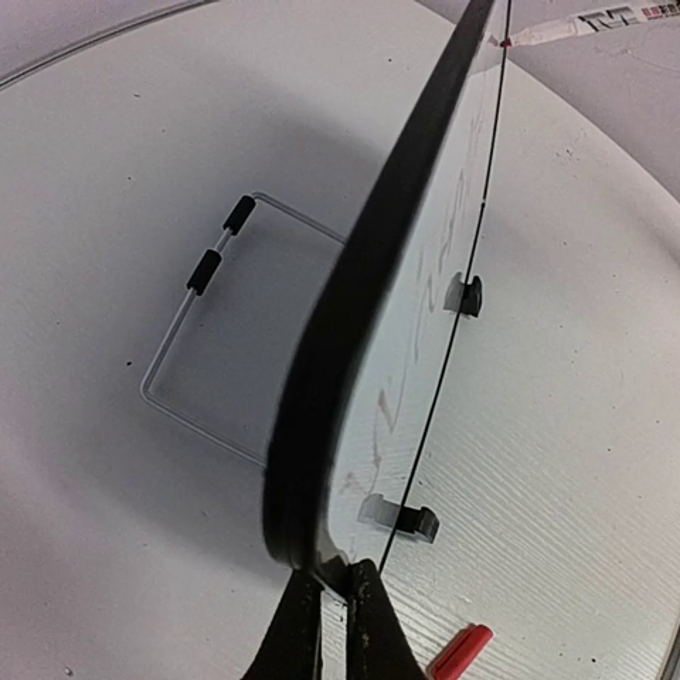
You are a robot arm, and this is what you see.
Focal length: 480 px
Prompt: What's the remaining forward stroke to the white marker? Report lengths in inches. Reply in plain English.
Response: Estimated 5.1 inches.

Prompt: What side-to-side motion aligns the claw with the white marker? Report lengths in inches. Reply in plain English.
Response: Something like 4.1 inches right.

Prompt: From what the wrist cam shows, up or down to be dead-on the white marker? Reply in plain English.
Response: Up, as the camera sees it.

